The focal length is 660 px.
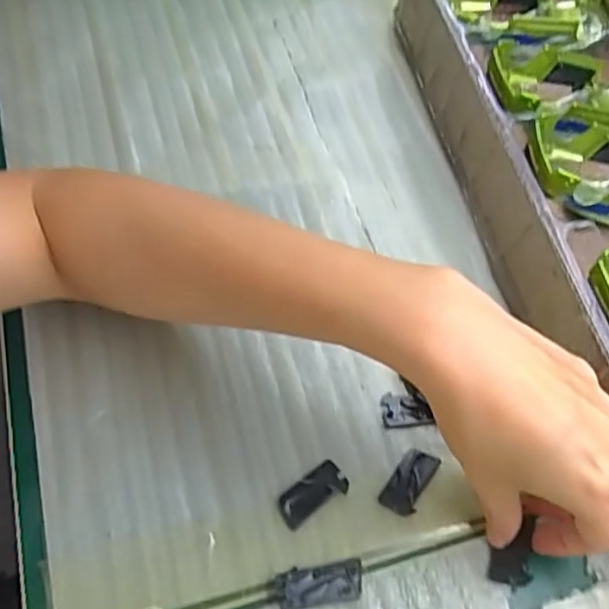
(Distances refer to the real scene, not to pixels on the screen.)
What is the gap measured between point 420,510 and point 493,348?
0.109m

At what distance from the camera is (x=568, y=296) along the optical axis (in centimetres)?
32.4

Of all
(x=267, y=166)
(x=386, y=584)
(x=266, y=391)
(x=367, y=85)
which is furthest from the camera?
(x=367, y=85)

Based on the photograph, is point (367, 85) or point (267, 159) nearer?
point (267, 159)

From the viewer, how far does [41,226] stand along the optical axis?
0.301 meters

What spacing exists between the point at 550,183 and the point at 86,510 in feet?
0.945

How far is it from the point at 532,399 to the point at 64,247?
20.9 cm

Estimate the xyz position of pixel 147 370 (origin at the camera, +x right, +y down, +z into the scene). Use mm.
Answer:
(-79, 34, 337)

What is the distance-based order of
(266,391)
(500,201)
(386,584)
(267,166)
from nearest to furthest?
(386,584) < (266,391) < (500,201) < (267,166)

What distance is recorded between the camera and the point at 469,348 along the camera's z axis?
0.230 m

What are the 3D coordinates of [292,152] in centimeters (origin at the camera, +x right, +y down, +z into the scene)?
(-0.6, -9.5, 42.3)

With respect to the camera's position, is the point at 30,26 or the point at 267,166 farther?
the point at 30,26

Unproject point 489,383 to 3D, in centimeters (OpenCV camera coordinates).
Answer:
(6.6, 2.8, 22.8)

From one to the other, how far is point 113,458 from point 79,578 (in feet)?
0.179

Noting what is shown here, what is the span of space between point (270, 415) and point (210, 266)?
0.092m

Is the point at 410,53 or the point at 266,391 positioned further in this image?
the point at 410,53

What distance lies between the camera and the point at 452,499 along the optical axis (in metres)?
0.308

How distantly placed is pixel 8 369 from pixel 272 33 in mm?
304

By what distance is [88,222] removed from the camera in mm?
296

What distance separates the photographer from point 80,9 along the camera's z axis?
0.490 meters

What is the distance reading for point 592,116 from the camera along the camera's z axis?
0.404 metres

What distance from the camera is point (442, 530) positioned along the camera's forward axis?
0.987 feet

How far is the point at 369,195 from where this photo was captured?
1.353 ft
